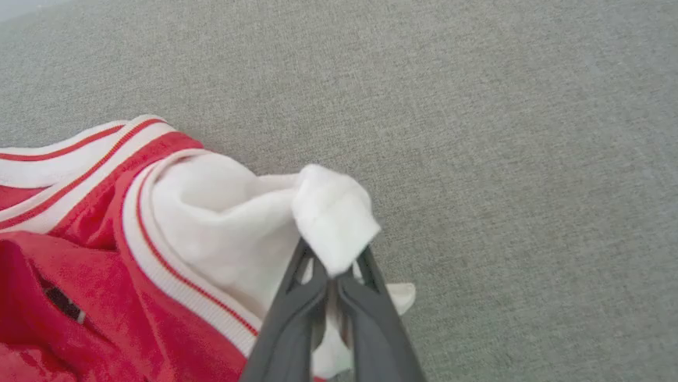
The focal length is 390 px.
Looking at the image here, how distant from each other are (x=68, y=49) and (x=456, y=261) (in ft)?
0.938

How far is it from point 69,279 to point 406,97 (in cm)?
16.8

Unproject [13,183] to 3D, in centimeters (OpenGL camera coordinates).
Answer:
(-16.9, 0.4, -19.3)

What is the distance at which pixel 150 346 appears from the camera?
12.0 centimetres

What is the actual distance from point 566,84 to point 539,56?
22 mm

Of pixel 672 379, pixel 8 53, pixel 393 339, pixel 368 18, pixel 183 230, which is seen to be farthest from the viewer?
pixel 8 53

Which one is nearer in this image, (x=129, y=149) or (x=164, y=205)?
(x=164, y=205)

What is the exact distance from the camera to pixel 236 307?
110 millimetres

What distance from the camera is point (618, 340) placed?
0.476 ft

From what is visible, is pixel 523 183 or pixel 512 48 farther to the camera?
pixel 512 48

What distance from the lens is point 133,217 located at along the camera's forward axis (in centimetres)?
10.7

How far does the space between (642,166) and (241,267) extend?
0.181 metres

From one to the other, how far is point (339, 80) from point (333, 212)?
5.38 inches

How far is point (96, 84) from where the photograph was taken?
23.2 cm

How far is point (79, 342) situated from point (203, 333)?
0.068 meters

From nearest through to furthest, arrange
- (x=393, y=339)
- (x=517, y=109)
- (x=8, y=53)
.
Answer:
(x=393, y=339) < (x=517, y=109) < (x=8, y=53)

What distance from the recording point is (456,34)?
0.222m

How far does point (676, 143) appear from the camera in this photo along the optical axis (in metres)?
0.178

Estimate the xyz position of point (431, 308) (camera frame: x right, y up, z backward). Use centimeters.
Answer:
(3.7, -4.7, -15.6)

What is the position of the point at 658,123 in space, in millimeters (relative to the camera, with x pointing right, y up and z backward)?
(153, 32, -183)

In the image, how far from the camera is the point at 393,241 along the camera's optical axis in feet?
0.554

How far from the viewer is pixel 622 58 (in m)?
0.204
